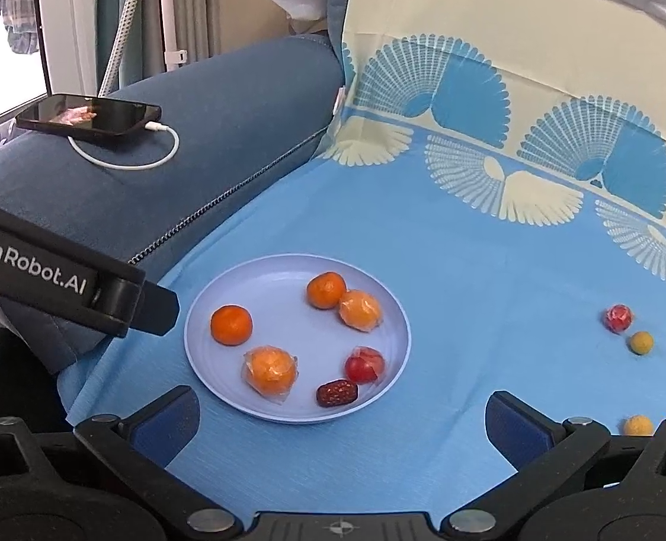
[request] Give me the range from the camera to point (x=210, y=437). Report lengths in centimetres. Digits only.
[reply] 32
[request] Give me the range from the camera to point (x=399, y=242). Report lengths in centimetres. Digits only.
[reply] 53
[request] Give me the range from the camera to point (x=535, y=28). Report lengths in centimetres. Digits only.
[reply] 57
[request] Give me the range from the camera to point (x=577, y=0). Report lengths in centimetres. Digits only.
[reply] 51
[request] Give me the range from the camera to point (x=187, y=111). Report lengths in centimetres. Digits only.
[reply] 46
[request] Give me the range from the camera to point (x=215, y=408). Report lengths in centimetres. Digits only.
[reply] 34
